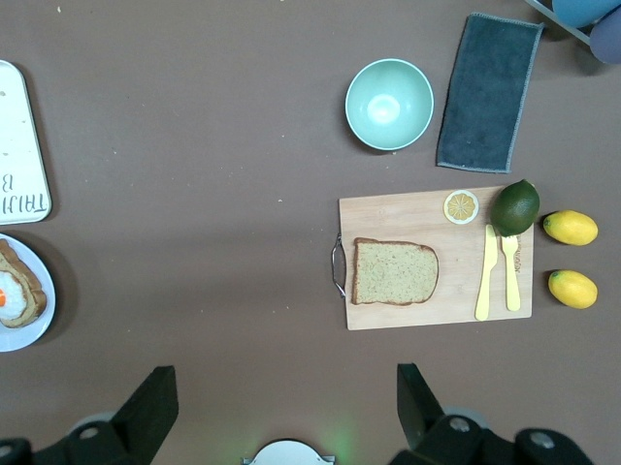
[request] Tell me the distance from the camera to pixel 597,91. Tell me briefly.
[reply] The camera is 609 mm from pixel 597,91.
[request] Tell me the distance from the camera to pixel 275,309. Tell me briefly.
[reply] The camera is 678 mm from pixel 275,309.
[request] Tell me the distance from the camera to pixel 343,408. Tell me briefly.
[reply] The camera is 709 mm from pixel 343,408.
[request] Tell me the distance from the camera to pixel 277,304. Tell me briefly.
[reply] The camera is 677 mm from pixel 277,304.
